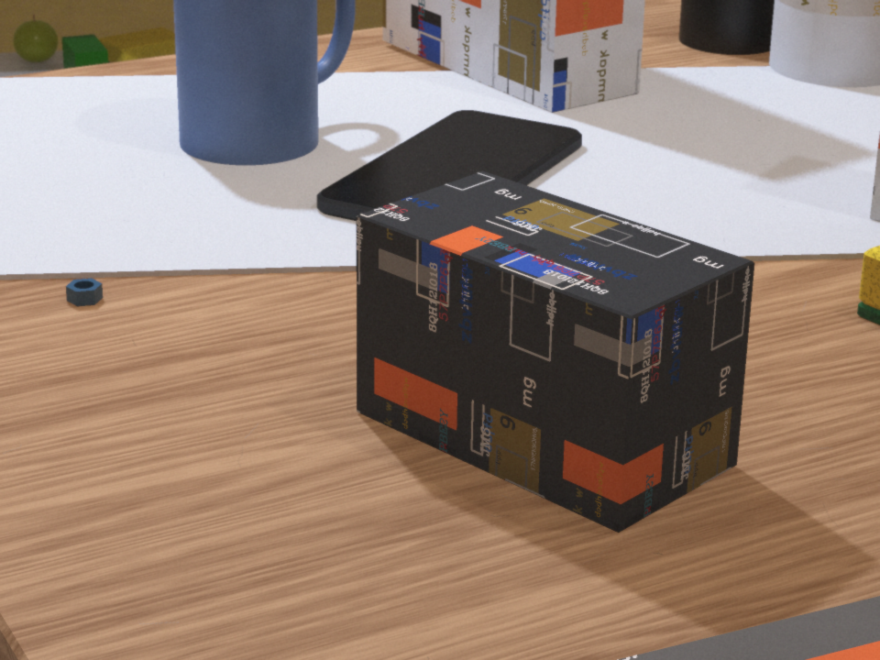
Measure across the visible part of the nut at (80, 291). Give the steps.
True size ≈ 1.4 cm
Edges: (66, 291), (102, 291)
Size in the image = 102 - 66 = 36 px
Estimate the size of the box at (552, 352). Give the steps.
True size ≈ 14.2 cm
Edges: (356, 287), (741, 415)
Size in the image = √((741 - 356)² + (415 - 287)²) = 406 px
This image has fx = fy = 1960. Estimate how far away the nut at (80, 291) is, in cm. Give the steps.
Distance = focal length × true size / size in the image = 1960 × 1.4 / 36 = 76.2 cm
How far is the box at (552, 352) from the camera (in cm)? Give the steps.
Distance = focal length × true size / size in the image = 1960 × 14.2 / 406 = 68.6 cm
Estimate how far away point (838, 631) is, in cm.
57.2
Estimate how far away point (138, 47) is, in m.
2.950
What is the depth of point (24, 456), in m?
0.685
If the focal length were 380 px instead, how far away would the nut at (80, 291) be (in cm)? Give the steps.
Distance = focal length × true size / size in the image = 380 × 1.4 / 36 = 14.8 cm
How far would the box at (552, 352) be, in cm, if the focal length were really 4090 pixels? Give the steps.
Distance = focal length × true size / size in the image = 4090 × 14.2 / 406 = 143.0 cm
